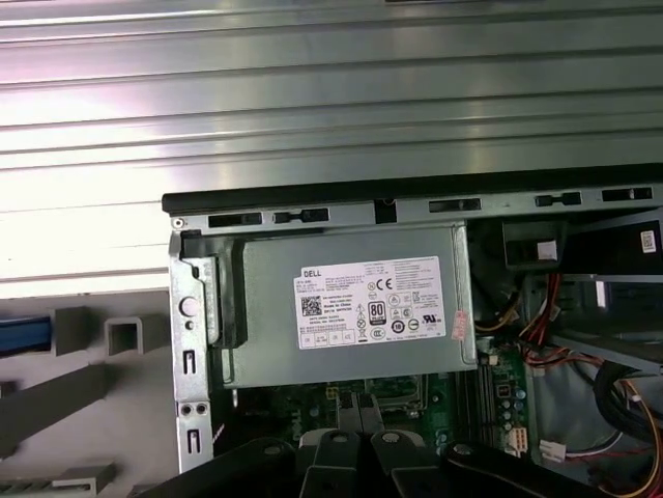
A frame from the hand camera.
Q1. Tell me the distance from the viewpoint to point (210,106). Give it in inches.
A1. 15 in

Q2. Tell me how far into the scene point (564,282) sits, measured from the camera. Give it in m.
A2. 0.36 m

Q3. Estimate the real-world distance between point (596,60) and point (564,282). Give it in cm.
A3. 22 cm

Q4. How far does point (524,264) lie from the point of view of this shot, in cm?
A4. 22 cm

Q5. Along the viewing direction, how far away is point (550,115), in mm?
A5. 385 mm

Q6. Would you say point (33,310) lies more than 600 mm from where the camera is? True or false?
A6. False

